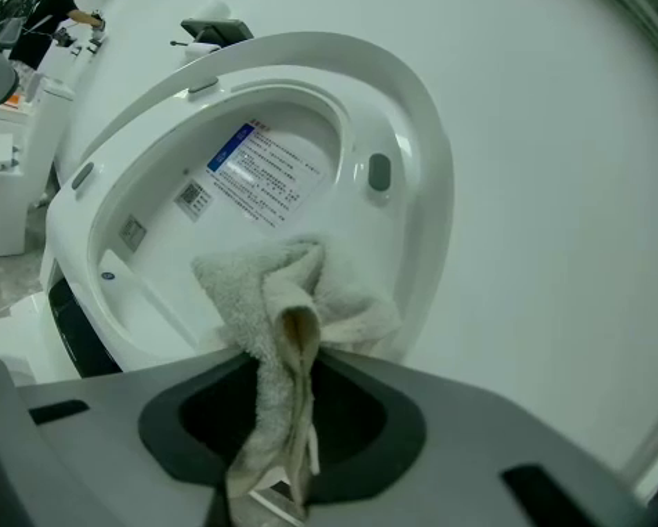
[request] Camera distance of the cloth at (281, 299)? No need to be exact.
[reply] roughly 9 centimetres
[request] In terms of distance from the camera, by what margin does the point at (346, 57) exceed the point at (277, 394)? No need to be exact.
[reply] roughly 14 centimetres
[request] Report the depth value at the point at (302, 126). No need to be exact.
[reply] roughly 23 centimetres
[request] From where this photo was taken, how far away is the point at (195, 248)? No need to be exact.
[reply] roughly 21 centimetres
